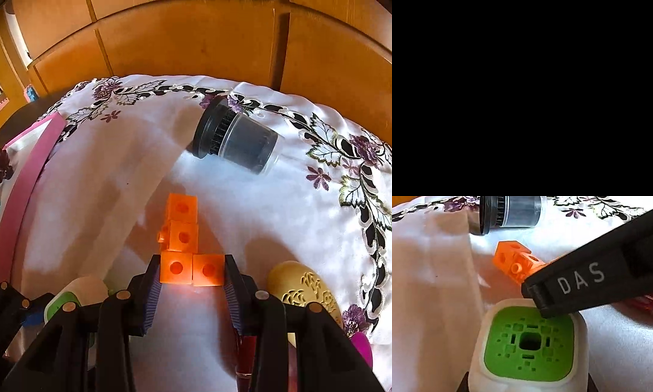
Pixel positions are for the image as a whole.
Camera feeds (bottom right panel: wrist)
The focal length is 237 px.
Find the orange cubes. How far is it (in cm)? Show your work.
Position in the image: (512, 260)
Endpoints: (504, 273), (527, 247)
Size in the image = √((527 − 504)² + (273 − 247)²) = 35 px
True size ≈ 2.6 cm
Depth = focal length × true size ÷ size in the image = 237 × 2.6 ÷ 35 = 17.6 cm
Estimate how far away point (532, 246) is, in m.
0.22
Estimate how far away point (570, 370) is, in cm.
8.7
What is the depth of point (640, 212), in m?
0.29
